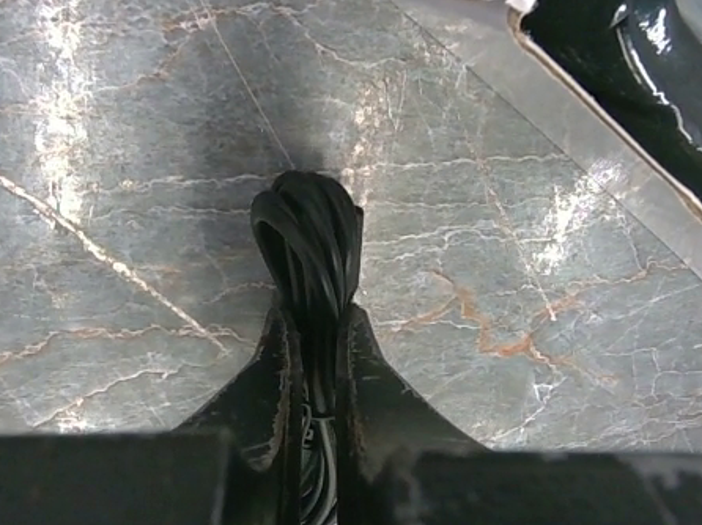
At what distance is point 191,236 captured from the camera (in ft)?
0.458

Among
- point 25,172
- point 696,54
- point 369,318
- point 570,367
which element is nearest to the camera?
point 696,54

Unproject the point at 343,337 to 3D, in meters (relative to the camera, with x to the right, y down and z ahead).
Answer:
(-0.002, 0.015, 0.129)

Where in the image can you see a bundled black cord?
(310, 238)

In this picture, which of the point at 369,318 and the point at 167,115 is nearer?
the point at 167,115

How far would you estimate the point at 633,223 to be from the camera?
164 millimetres

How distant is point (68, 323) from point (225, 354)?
0.038m

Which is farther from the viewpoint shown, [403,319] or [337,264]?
[403,319]

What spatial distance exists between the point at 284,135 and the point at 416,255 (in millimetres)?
45

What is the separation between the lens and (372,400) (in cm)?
9.5

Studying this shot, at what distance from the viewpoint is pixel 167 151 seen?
13.0 centimetres

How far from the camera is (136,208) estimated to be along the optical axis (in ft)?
0.440

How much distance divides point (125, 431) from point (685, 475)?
15.1 cm

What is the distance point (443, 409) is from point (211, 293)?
0.076 metres

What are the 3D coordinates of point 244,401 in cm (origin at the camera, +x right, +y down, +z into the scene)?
(-1.6, 2.1, 9.3)

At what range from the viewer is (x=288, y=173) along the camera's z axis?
0.445ft

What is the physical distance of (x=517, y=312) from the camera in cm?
16.9

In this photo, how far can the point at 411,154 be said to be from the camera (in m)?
0.142
